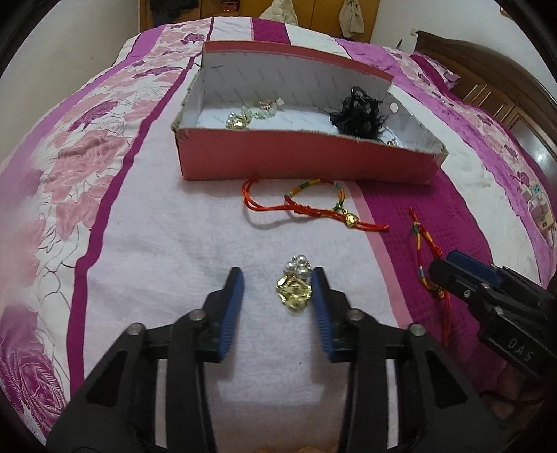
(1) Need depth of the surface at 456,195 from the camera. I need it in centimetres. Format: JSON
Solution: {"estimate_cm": 20.5}
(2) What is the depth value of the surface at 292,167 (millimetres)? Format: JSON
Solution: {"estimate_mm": 160}
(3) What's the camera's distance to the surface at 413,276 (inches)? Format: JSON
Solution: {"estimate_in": 5.1}
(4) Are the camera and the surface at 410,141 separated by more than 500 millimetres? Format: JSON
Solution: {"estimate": false}
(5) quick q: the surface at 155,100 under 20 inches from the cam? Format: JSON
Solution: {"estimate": true}
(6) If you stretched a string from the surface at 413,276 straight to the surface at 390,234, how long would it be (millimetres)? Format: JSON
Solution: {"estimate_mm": 38}
